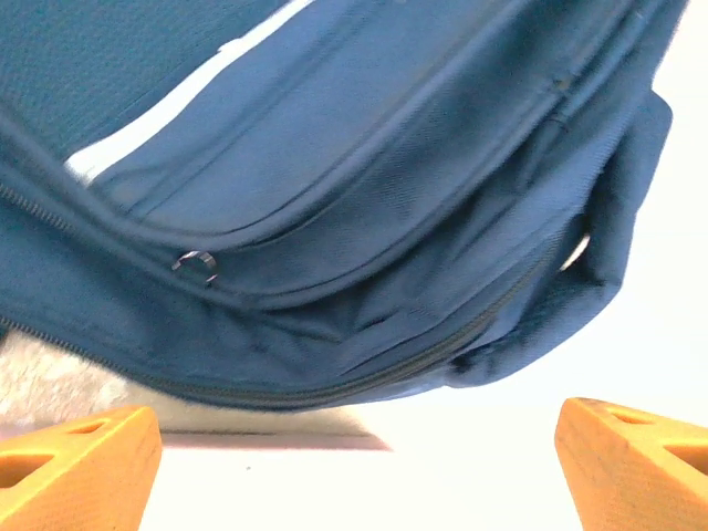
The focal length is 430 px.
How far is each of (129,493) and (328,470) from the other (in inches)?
4.13

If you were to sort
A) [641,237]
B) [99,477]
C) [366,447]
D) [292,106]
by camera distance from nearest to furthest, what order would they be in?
1. [99,477]
2. [292,106]
3. [366,447]
4. [641,237]

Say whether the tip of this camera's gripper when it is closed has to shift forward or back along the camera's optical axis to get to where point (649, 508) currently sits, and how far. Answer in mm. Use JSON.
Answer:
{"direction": "back", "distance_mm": 28}

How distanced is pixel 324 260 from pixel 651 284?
179 millimetres

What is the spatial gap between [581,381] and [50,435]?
0.210 m

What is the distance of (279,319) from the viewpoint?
0.514ft

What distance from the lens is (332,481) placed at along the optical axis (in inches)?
6.85

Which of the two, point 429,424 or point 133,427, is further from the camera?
point 429,424

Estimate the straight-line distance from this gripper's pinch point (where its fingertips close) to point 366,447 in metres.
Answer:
0.095

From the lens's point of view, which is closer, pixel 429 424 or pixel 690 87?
pixel 429 424

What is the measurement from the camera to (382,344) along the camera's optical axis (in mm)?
153

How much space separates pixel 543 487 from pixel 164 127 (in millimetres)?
214

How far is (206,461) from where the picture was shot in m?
0.165

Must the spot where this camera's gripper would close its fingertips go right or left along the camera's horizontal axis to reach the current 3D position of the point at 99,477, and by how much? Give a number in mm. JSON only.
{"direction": "left", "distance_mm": 44}

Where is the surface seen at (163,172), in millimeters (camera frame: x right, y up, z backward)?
(-61, 29, -140)

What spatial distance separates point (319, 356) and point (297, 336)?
0.036 ft

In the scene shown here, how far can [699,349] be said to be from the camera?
0.723 feet

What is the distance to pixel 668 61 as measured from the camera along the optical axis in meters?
0.244

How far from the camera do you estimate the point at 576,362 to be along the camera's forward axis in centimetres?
20.5

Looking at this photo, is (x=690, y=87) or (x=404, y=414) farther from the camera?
(x=690, y=87)

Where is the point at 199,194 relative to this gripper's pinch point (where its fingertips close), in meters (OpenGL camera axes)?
(-0.049, 0.056, -0.045)

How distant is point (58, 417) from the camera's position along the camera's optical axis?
157mm

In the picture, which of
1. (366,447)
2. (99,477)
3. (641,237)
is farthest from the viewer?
(641,237)

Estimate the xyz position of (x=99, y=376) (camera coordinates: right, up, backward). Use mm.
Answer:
(-95, -43, -162)

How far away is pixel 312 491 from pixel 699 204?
0.249 m

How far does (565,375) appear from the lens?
0.203 m

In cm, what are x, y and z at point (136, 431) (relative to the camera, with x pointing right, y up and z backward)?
(-4.2, -3.4, -8.5)
